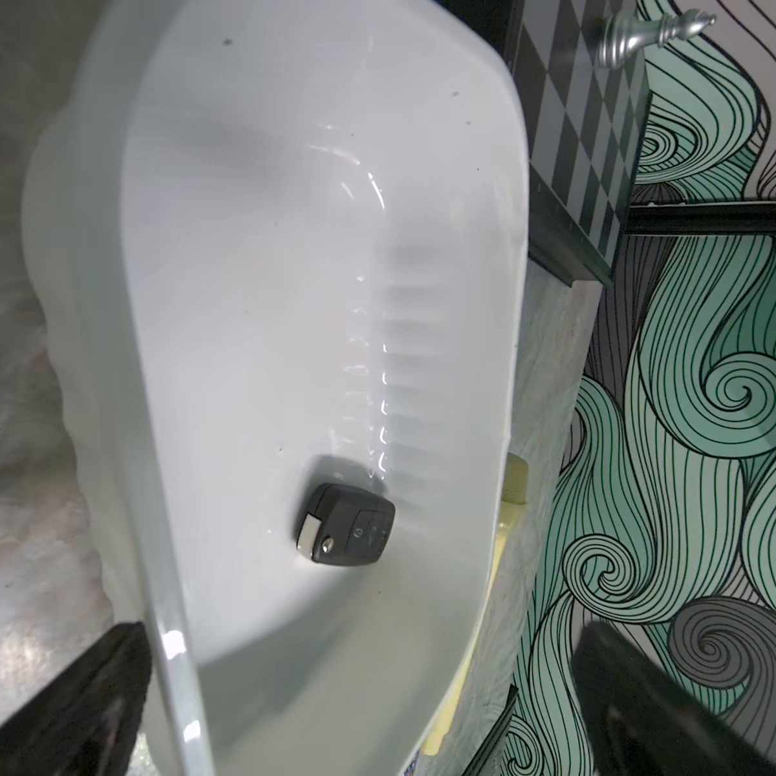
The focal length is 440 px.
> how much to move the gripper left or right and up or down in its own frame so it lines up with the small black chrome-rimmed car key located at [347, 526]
Left by 0.5 cm / down by 5.1 cm
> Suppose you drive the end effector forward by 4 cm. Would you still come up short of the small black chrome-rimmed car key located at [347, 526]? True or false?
True
